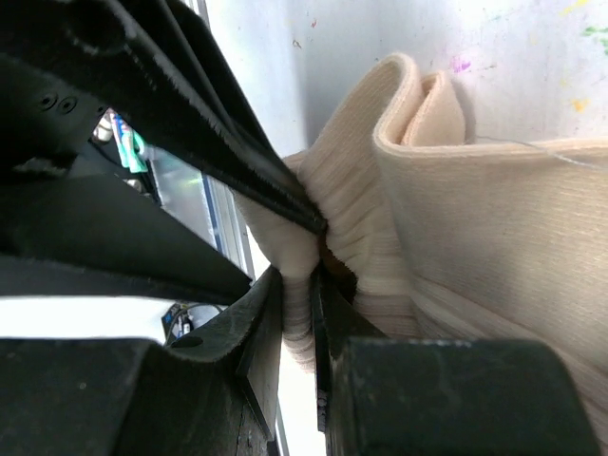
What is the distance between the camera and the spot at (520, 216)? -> 6.7 centimeters.
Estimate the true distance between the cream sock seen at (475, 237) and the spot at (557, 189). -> 1.7 centimeters.
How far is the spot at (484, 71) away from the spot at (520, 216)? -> 3.2 centimeters.
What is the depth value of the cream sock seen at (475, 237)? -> 7.3 centimeters.
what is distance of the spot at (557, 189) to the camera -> 6.2 centimeters.
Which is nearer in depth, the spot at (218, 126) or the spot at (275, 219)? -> The spot at (218, 126).
